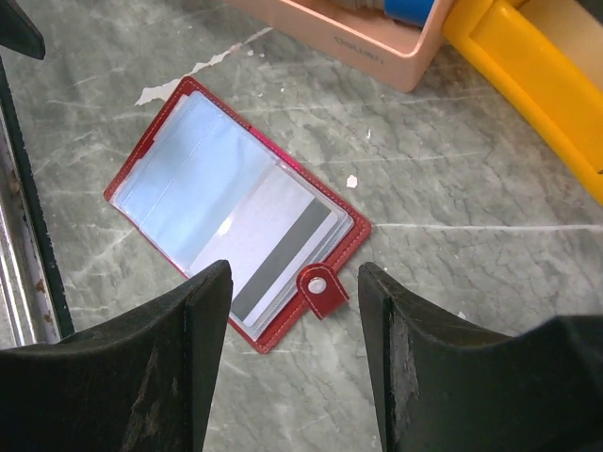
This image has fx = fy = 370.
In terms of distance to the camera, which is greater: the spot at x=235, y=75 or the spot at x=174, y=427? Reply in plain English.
Given the spot at x=235, y=75 and the spot at x=174, y=427, the farther one from the lens is the spot at x=235, y=75.
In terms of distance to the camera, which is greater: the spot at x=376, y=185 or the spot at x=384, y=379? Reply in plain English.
Given the spot at x=376, y=185 and the spot at x=384, y=379, the farther one from the lens is the spot at x=376, y=185.
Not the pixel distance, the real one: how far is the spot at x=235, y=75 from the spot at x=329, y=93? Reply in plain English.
From the spot at x=235, y=75 to the spot at x=329, y=93 it is 6.7 cm.
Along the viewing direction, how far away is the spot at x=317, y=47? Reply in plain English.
The spot at x=317, y=47 appears at a camera distance of 23.2 cm.
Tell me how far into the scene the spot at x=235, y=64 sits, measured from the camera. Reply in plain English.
The z-distance from the camera to the spot at x=235, y=64 is 24.8 cm.
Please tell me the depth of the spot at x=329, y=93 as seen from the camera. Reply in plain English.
From the lens, the spot at x=329, y=93 is about 23.1 cm away.
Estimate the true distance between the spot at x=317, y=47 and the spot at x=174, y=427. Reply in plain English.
The vector from the spot at x=317, y=47 to the spot at x=174, y=427 has a length of 21.9 cm.
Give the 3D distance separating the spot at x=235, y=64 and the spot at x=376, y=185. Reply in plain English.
The direct distance between the spot at x=235, y=64 and the spot at x=376, y=185 works out to 12.6 cm.
